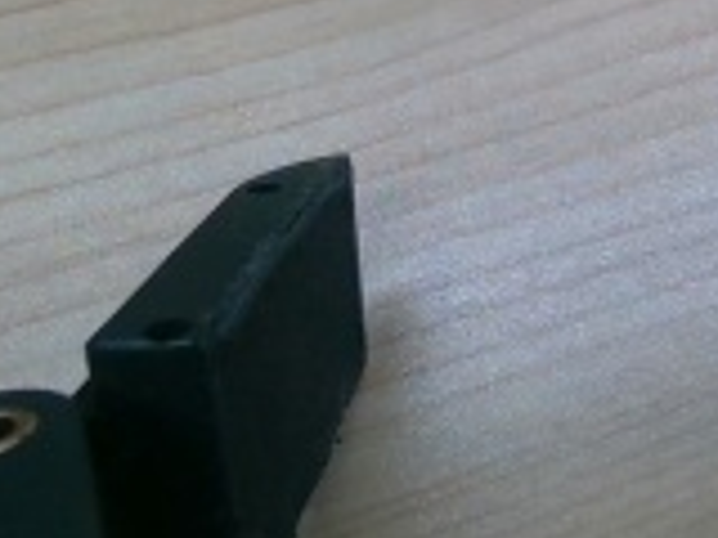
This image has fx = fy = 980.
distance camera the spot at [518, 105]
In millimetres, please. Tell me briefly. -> The depth of the spot at [518, 105] is 122 millimetres.
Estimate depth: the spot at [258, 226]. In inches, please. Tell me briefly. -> The spot at [258, 226] sits 3.2 inches from the camera.
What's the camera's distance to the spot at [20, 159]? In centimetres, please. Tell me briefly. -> From where the picture was taken, the spot at [20, 159] is about 13.2 centimetres away.
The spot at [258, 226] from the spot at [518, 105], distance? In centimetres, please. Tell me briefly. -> The estimated distance from the spot at [518, 105] to the spot at [258, 226] is 5.2 centimetres.
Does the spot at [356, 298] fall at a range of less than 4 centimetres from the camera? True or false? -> False.
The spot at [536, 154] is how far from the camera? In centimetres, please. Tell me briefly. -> Measured from the camera, the spot at [536, 154] is 11.8 centimetres away.
